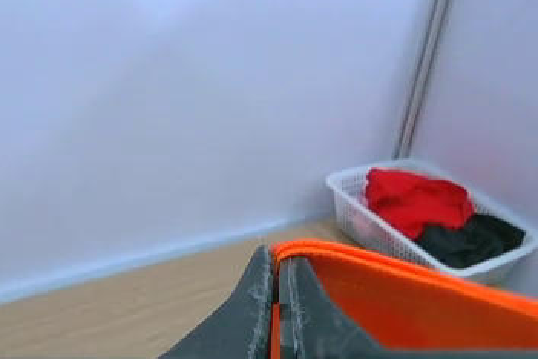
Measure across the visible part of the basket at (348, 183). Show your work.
Physical size ≈ 38.8 cm
Edges: (327, 183), (536, 249)
Size in pixels = √((536 − 327)² + (249 − 183)²) = 219 px
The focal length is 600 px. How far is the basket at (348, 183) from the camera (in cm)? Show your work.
Distance = focal length × physical size / size in pixels = 600 × 38.8 / 219 = 106.3 cm
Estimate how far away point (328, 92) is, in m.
1.111
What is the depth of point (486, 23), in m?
1.097
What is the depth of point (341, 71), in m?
1.105
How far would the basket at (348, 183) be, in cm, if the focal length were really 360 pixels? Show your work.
Distance = focal length × physical size / size in pixels = 360 × 38.8 / 219 = 63.8 cm
